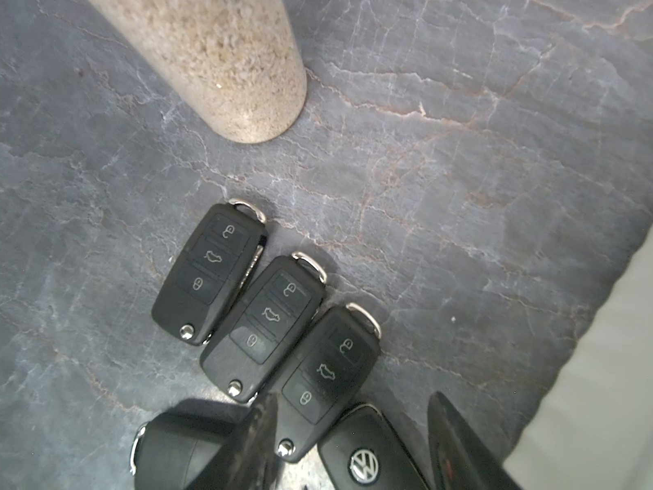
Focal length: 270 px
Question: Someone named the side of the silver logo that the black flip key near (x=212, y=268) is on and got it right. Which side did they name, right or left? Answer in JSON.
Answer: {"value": "left"}

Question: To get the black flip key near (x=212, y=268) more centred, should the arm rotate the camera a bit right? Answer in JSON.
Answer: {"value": "no"}

